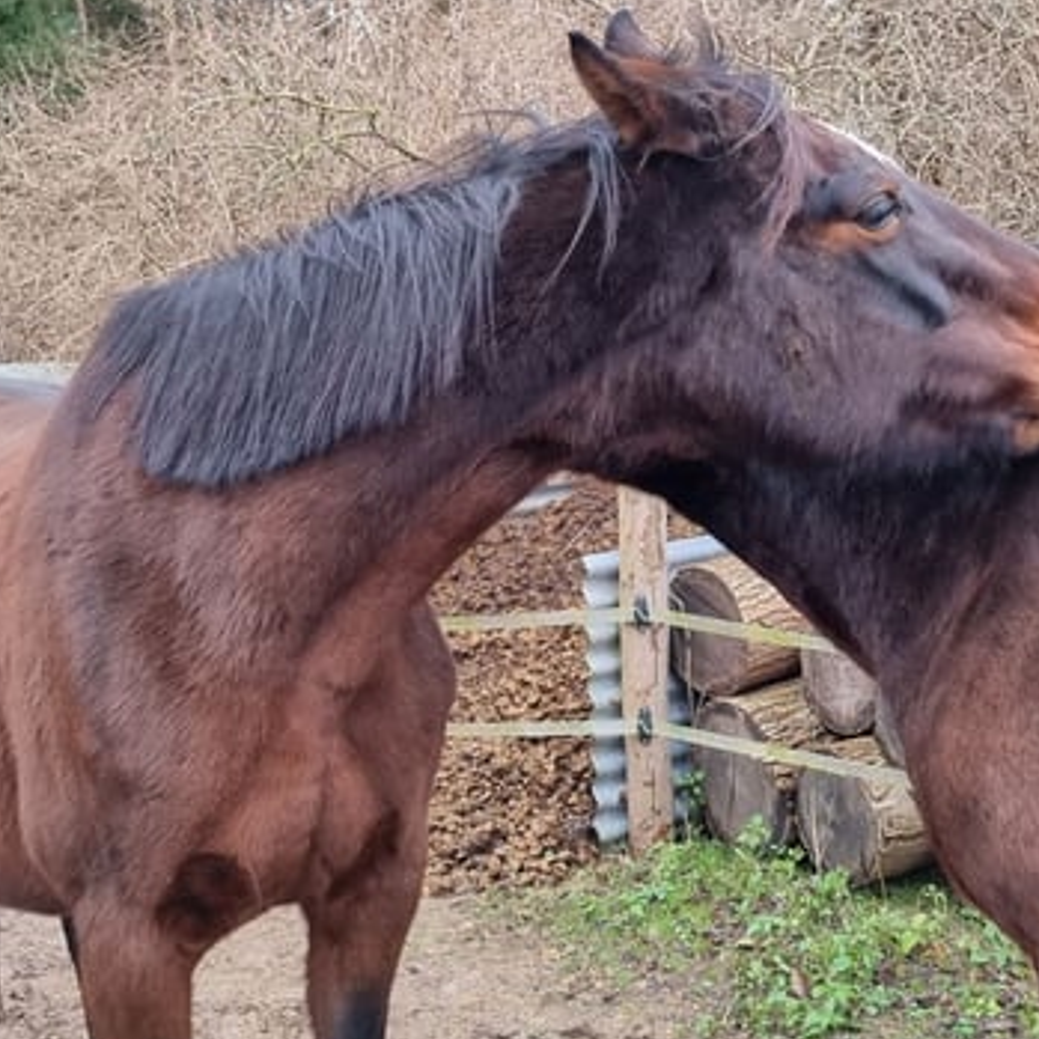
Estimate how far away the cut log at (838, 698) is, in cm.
452.0
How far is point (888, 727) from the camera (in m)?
4.367
